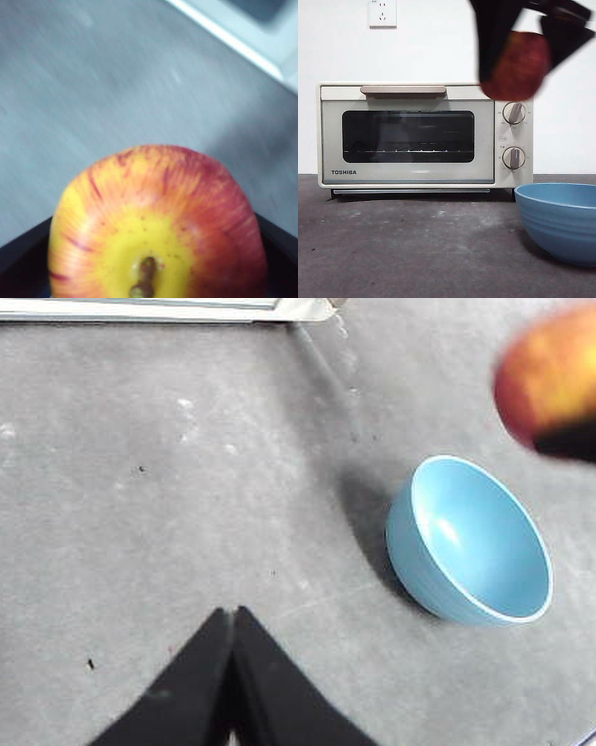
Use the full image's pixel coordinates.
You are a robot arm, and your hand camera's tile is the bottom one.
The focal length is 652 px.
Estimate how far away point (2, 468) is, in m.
0.351
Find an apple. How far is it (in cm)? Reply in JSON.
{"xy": [585, 380], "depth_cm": 20.6}
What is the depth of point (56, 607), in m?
0.325
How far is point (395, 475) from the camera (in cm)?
52.1
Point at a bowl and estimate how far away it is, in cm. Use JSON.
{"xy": [470, 542], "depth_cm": 48.9}
